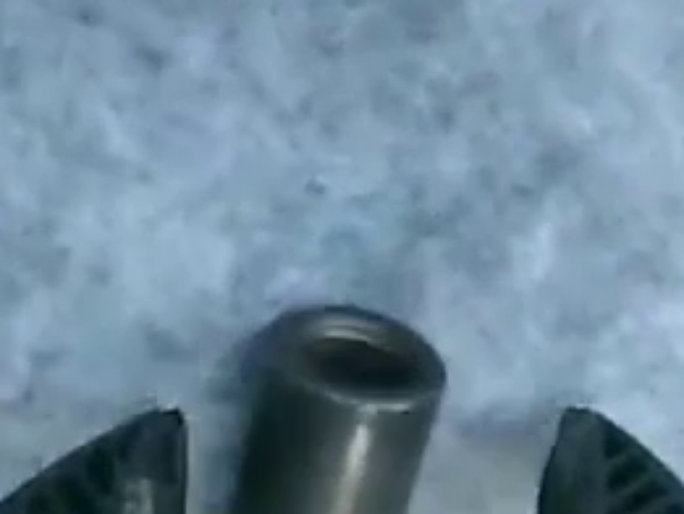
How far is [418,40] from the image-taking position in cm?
11.0

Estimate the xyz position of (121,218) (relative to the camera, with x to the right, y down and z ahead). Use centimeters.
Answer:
(-2.2, -0.4, 11.8)

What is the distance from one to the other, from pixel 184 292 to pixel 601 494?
0.150 ft

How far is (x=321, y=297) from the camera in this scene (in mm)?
121

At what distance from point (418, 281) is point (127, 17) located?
0.127 ft

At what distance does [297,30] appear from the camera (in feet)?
0.362

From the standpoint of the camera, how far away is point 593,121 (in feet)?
0.371

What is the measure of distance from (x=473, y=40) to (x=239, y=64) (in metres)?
0.022

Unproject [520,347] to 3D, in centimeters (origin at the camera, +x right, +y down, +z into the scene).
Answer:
(1.9, 0.9, 12.3)

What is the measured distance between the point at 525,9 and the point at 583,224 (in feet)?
0.074

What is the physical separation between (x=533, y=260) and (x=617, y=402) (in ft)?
0.063

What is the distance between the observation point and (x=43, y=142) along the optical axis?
11.5 cm

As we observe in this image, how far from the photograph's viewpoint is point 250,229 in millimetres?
119

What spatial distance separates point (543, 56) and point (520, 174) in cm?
1.2

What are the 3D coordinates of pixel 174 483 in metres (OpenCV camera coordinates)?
(-0.016, 0.022, 0.115)

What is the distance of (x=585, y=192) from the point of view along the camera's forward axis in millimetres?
116

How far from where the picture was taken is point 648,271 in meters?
0.119

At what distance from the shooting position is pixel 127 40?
111mm
